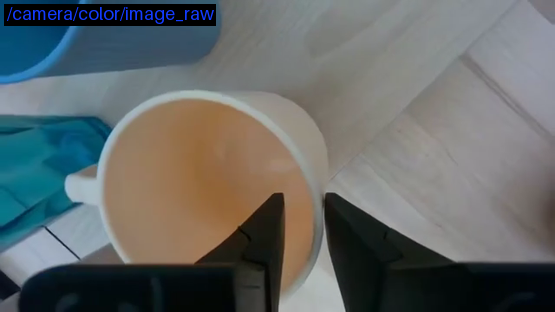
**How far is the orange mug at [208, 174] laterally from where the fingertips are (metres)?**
0.053 m to the left

